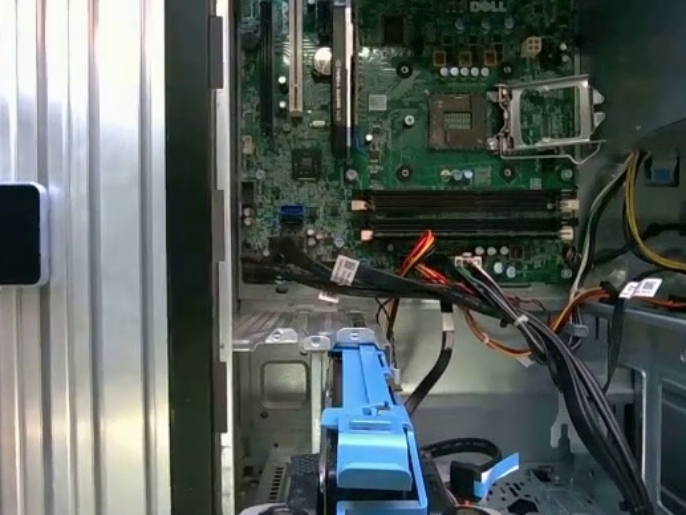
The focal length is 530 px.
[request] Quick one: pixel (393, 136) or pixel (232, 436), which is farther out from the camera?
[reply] Pixel (393, 136).
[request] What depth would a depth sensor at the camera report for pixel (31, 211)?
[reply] 0.384 metres.
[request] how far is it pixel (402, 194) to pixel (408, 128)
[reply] 0.049 metres.
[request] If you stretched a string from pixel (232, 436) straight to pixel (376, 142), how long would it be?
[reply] 0.233 metres.
